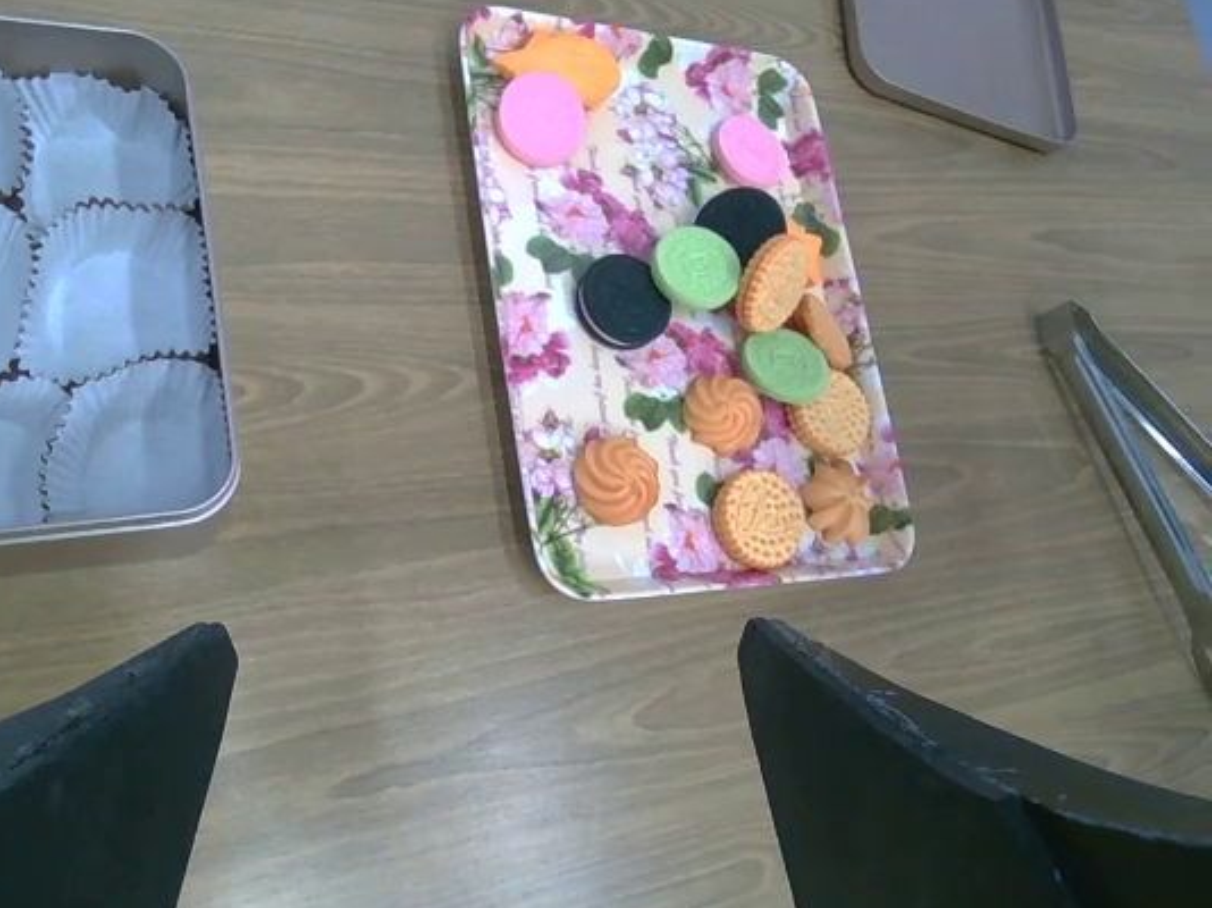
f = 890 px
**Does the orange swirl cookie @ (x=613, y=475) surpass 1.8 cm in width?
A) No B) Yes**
B) Yes

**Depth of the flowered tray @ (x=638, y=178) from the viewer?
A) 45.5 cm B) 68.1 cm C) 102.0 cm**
A) 45.5 cm

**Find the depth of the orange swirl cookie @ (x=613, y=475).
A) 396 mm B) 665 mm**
A) 396 mm

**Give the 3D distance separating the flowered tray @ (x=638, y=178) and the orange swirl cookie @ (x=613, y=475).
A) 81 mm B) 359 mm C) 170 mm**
C) 170 mm

